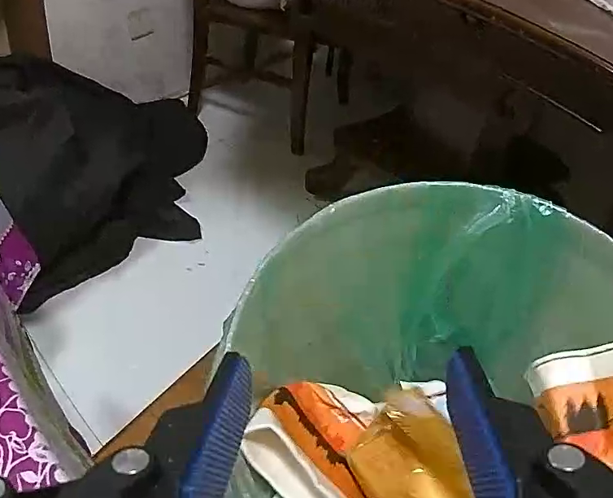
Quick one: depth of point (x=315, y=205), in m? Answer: 1.363 m
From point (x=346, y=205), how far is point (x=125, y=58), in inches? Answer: 58.4 in
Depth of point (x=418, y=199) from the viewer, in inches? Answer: 10.1 in
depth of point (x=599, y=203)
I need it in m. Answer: 1.368 m
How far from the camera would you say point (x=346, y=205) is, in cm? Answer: 23.9 cm
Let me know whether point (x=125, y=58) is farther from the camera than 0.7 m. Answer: yes
